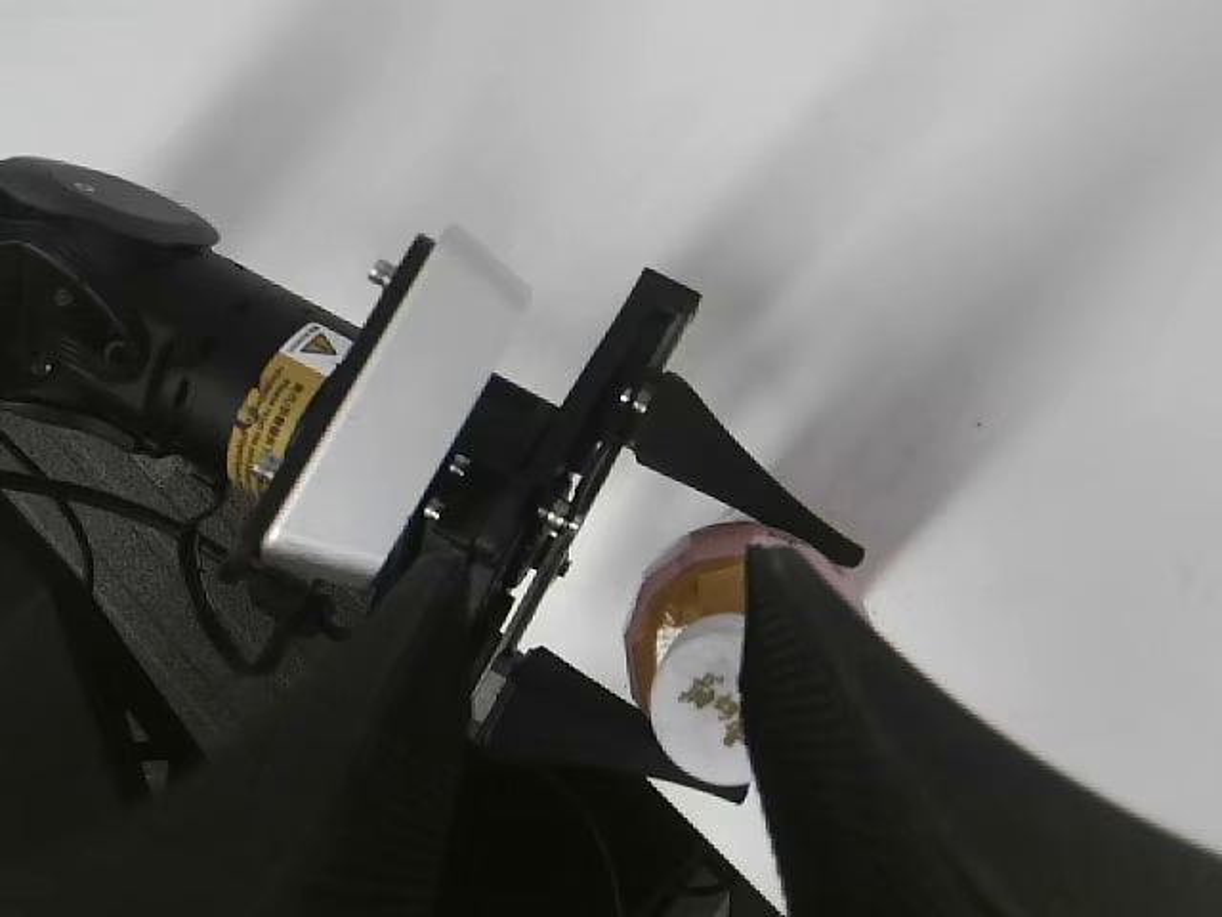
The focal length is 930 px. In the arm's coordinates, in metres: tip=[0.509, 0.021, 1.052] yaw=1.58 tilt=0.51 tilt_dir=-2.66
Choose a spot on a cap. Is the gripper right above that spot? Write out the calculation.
Cap: at (705, 702)
Going straight down, the gripper lands at: (713, 536)
Gap right in the picture ≈ 0.005 m
Gap up in the picture ≈ -0.026 m
Picture right, in the arm's axes = (cos(yaw), sin(yaw)) = (cos(1.58), sin(1.58)) = (-0.009, 1.000)
Picture up, in the arm's axes = (-sin(yaw), cos(yaw)) = (-1.000, -0.009)
Move = gap right * picture right + gap up * picture up = 0.005 * (-0.009, 1.000) + (-0.026) * (-1.000, -0.009) = (0.026, 0.005) m
Target = tip + move = (0.509, 0.021) + (0.026, 0.005) = (0.535, 0.026) m
Distance to move = sqrt(0.026^2 + 0.005^2) = 0.026 m
Lined up (within 0.02 m)? 0.026 >= 0.02, so no
